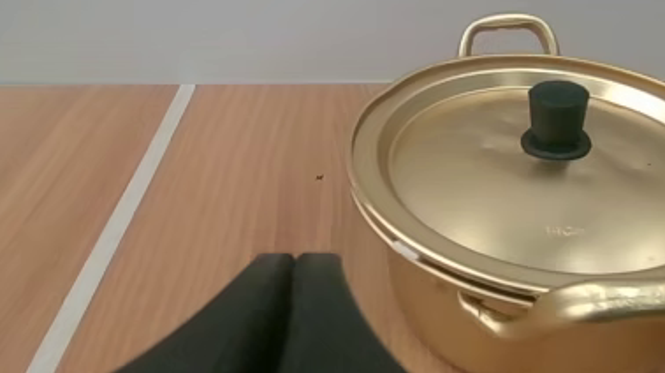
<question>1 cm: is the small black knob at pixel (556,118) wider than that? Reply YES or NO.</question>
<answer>YES.</answer>
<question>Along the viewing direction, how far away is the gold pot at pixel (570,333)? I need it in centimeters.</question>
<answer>22.4 cm.</answer>
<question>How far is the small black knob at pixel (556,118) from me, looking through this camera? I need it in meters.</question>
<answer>0.264 m.</answer>
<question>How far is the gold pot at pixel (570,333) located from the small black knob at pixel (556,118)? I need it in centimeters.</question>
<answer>8.1 cm.</answer>
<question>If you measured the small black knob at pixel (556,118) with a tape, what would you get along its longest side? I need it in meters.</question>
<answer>0.033 m.</answer>
